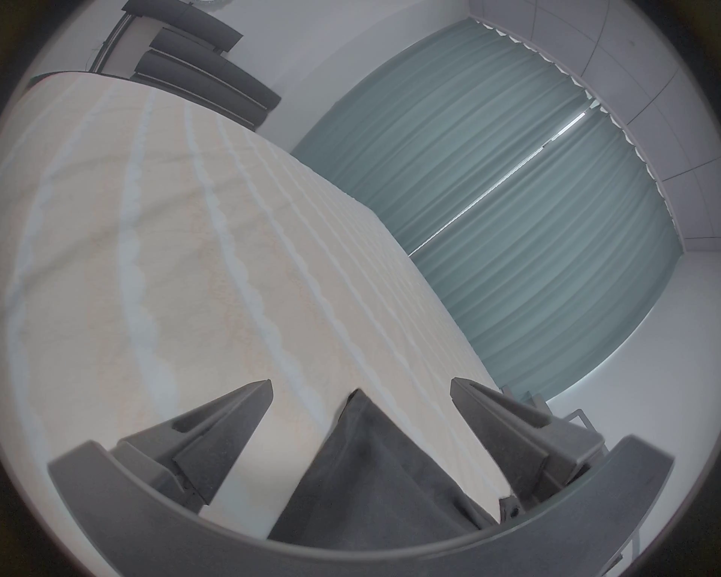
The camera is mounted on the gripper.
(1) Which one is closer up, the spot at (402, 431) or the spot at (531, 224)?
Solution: The spot at (402, 431)
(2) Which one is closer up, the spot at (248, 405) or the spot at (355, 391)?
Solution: The spot at (248, 405)
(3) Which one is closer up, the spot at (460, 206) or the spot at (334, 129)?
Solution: The spot at (460, 206)
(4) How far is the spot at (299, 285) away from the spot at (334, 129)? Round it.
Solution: 204 cm
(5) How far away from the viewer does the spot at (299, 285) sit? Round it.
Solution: 19 cm
